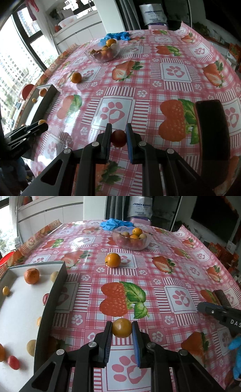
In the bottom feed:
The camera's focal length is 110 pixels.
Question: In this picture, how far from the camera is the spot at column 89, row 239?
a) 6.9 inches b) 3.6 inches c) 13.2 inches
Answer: c

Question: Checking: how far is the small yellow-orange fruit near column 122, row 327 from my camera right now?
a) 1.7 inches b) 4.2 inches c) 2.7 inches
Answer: b

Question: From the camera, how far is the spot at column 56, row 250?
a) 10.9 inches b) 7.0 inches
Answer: a

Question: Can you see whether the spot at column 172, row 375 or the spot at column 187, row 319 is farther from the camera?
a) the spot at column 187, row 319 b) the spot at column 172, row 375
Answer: a

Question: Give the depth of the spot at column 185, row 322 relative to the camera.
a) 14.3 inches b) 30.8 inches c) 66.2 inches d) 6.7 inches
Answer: d

